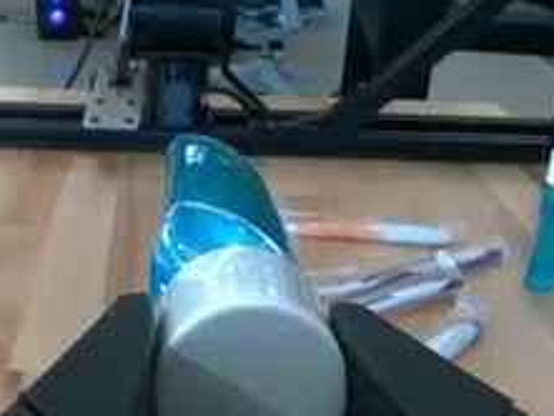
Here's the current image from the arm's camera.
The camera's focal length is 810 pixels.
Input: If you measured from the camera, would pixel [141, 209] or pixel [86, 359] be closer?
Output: Pixel [86, 359], by the look of it.
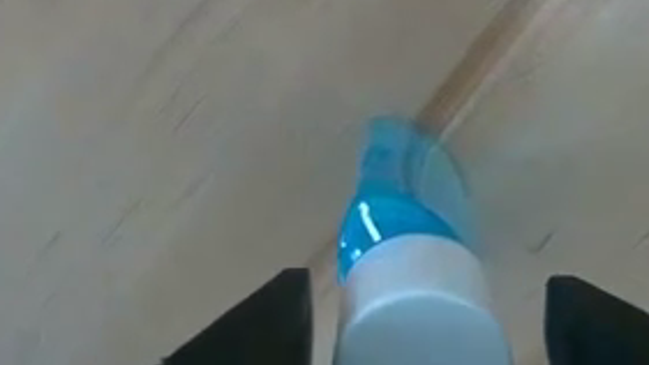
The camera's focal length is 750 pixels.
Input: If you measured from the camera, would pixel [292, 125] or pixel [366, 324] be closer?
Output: Pixel [366, 324], by the look of it.
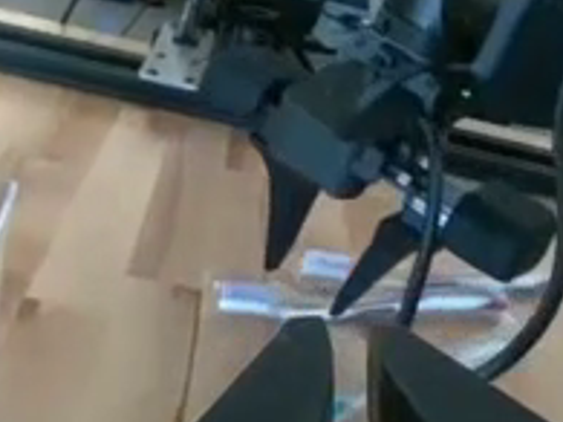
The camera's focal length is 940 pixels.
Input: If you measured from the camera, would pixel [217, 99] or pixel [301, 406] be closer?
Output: Pixel [301, 406], by the look of it.
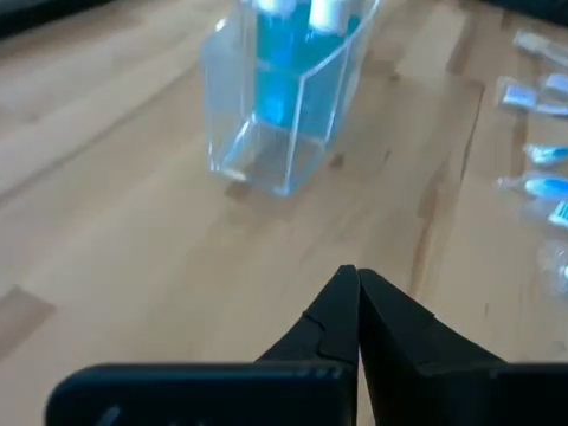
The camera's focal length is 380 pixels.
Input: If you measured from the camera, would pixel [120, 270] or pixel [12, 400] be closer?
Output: Pixel [12, 400], by the look of it.
